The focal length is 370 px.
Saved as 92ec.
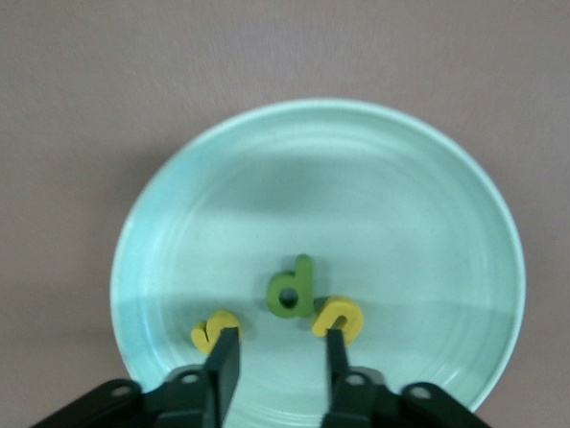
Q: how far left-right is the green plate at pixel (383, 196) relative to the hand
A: 49 millimeters to the right
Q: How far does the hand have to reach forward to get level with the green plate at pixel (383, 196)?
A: 31 millimeters
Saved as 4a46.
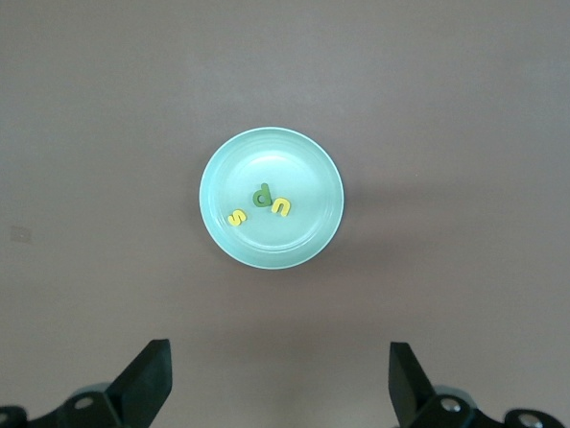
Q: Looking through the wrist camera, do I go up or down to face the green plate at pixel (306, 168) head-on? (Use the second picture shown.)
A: up
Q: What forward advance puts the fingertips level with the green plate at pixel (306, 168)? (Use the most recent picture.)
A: 373 millimeters
